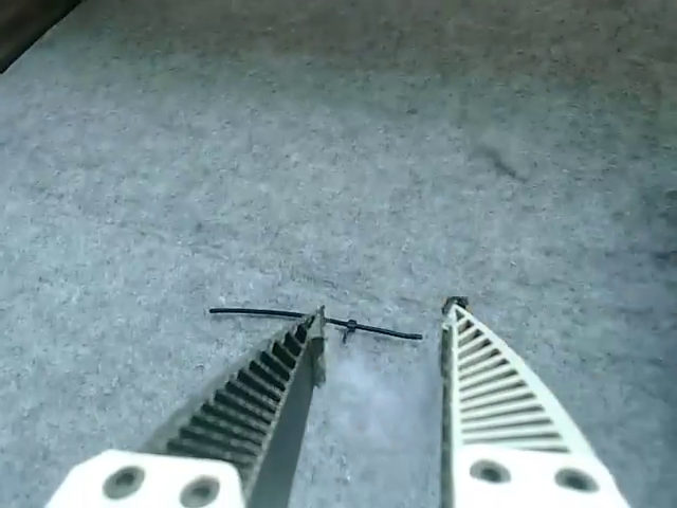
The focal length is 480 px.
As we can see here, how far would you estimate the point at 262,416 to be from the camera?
0.317ft

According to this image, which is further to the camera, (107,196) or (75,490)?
(107,196)

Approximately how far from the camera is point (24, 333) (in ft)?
0.858

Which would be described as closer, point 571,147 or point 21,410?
point 21,410

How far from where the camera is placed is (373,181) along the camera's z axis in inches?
11.28

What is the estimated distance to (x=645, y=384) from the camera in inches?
8.04

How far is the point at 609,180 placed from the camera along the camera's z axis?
0.263 meters

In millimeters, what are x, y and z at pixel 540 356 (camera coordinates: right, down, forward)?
(91, 46, 217)

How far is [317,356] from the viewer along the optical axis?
12.9 centimetres

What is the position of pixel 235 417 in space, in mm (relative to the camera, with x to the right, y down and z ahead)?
(-20, 32, 95)

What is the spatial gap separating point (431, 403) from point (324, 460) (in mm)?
53

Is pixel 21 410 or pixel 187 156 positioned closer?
pixel 21 410

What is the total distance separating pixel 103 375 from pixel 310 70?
24.5 centimetres

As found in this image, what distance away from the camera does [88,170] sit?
32.5cm

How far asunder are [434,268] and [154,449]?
7.32 inches

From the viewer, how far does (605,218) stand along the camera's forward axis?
0.251 m

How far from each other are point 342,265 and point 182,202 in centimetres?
11.4
